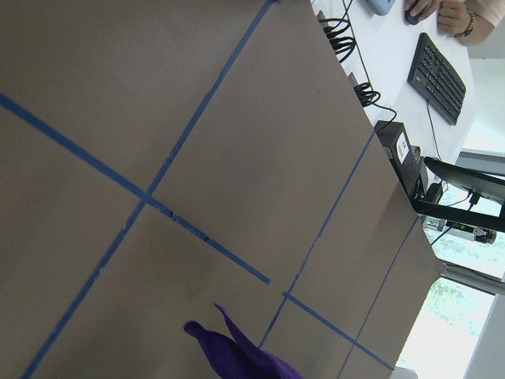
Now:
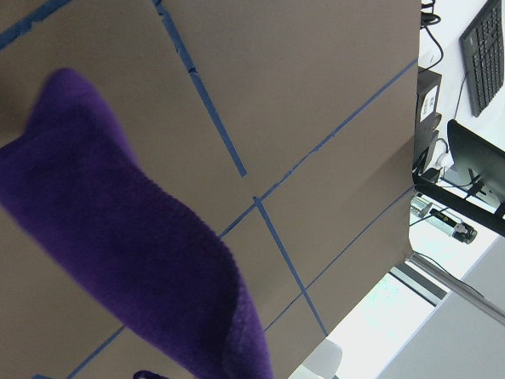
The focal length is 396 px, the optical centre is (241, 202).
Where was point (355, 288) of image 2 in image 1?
[403, 318]
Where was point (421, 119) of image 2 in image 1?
[401, 161]
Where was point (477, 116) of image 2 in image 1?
[455, 124]
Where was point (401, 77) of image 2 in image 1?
[367, 149]
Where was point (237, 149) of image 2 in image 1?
[257, 268]
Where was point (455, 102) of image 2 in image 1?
[428, 124]
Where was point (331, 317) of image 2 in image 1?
[391, 351]
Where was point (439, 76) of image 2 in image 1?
[401, 124]
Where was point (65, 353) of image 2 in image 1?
out of view
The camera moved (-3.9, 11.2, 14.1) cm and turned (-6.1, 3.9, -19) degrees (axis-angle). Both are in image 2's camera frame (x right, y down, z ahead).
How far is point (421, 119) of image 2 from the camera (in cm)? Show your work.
Same point in image 1: (401, 161)
Lens distortion: small
Without the rotation = (401, 161) rotated by (6.1, -3.9, 19) degrees = (384, 170)
Parallax in y = 170 − 119 = 51 px
Pixels from centre = 170 − 202 = -32 px
Depth = (focal length × move down − pixels from centre × move ahead) ÷ parallax = (396 × 11.2 − (-32) × 14.1) ÷ 51 = (4435.2 − (-451.2)) ÷ 51 = 4886.4 ÷ 51 = 95.8 cm
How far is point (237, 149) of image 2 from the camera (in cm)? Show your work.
Same point in image 1: (257, 268)
Lens distortion: small
Without the rotation = (257, 268) rotated by (6.1, -3.9, 19) degrees = (215, 223)
Parallax in y = 223 − 149 = 74 px
Pixels from centre = 223 − 202 = 21 px
Depth = (focal length × move down − pixels from centre × move ahead) ÷ parallax = (396 × 11.2 − 21 × 14.1) ÷ 74 = (4435.2 − 296.1) ÷ 74 = 4139.1 ÷ 74 = 55.9 cm
